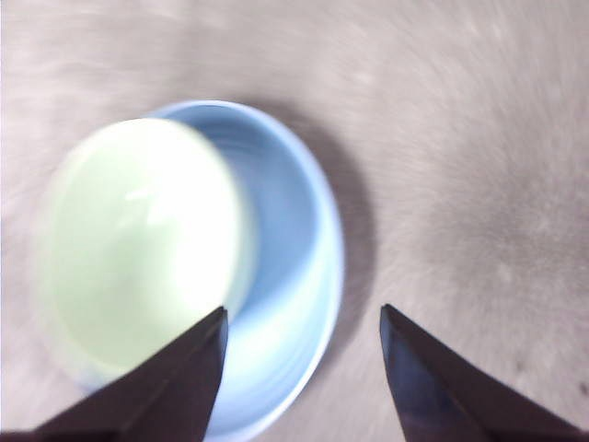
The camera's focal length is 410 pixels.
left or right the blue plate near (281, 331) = Left.
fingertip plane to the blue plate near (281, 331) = 9 cm.
